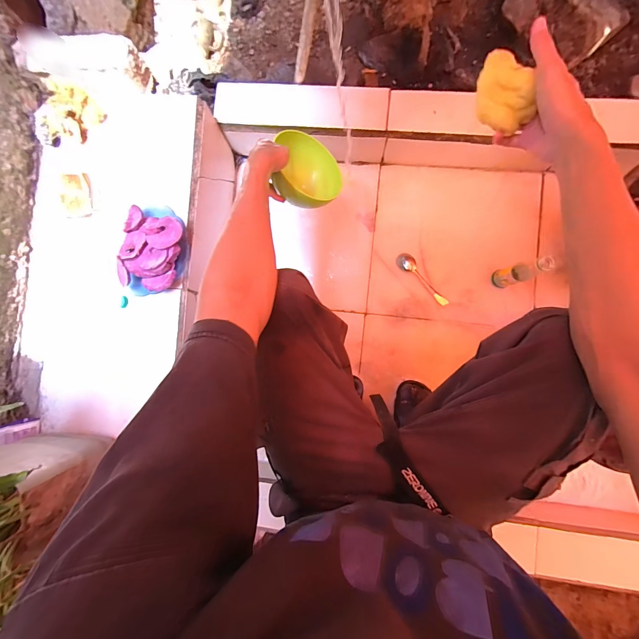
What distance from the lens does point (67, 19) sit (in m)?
0.699

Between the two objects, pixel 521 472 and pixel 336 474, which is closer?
pixel 521 472

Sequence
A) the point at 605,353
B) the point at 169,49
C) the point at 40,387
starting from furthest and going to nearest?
the point at 169,49, the point at 40,387, the point at 605,353

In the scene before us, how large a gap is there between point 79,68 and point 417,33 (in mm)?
769

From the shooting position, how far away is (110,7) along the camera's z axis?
806 millimetres

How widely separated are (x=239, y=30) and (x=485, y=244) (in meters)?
0.950

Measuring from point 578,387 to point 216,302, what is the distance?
1.214 feet

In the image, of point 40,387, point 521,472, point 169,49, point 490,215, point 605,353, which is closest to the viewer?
point 605,353

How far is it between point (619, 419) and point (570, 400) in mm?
72

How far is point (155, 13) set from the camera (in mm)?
987

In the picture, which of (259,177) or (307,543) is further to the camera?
(259,177)

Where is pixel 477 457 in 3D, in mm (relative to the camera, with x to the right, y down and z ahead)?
(199, 175, 389)

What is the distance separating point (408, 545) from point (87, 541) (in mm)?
233

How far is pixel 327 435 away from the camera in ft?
1.394

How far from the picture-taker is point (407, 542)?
263 mm

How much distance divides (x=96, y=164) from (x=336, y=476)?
2.483 ft

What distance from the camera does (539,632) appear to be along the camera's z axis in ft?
0.676

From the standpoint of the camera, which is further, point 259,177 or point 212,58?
point 212,58

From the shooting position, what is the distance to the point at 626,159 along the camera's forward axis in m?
0.681

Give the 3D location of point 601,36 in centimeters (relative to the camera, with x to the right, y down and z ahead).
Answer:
(73.8, -74.0, 80.6)

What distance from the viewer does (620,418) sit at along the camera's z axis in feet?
0.813

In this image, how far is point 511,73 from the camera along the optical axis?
0.369 meters

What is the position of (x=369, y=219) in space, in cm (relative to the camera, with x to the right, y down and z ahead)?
(12.7, -25.4, 78.6)
